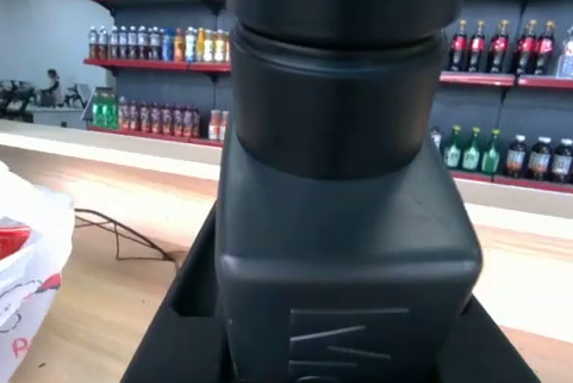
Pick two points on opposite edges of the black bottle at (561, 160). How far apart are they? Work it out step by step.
True size: about 17.0 cm
Opposite edges: (558, 181), (566, 139)
Size in pixels = sqrt((566 - 558)^2 + (181 - 139)^2) = 43 px
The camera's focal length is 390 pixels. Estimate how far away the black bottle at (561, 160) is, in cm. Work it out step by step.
Distance = focal length * true size / size in pixels = 390 * 17.0 / 43 = 154.2 cm
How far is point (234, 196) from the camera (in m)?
0.063
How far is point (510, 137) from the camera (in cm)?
170.4
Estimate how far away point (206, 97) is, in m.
2.142
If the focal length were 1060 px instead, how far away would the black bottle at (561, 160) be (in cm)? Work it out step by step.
Distance = focal length * true size / size in pixels = 1060 * 17.0 / 43 = 419.1 cm
